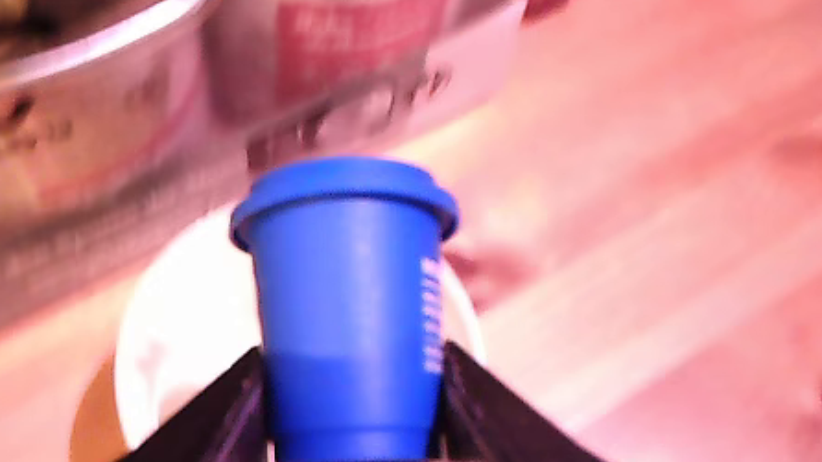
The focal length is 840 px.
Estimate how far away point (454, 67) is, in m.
0.285
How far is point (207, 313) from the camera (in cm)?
22.1
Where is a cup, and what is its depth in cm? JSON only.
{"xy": [341, 234], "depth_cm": 11.4}
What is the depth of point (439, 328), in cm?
12.0
